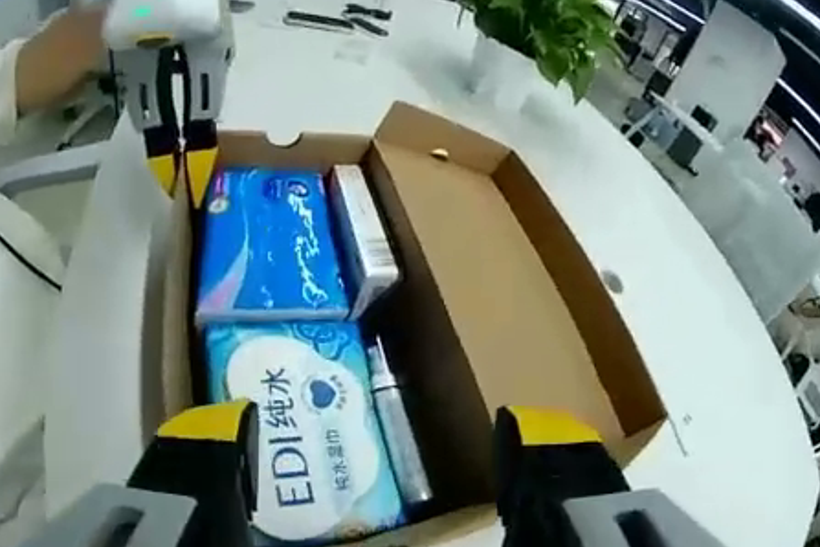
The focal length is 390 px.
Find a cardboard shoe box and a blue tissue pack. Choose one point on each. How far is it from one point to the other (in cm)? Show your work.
Cardboard shoe box: at (499, 316), depth ~ 24.6 cm
Blue tissue pack: at (270, 256), depth ~ 25.3 cm
Offset in the image plane ~ 15.9 cm
Depth offset = 25.3 - 24.6 = 0.7 cm
Distance = sqrt(offset in the image plane**2 + depth offset**2) = sqrt(15.9**2 + 0.7**2) = 15.9 cm
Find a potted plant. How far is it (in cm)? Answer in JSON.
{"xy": [551, 19], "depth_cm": 54.2}
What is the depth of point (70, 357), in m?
0.215
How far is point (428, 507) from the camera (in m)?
0.186
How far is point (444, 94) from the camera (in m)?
0.674
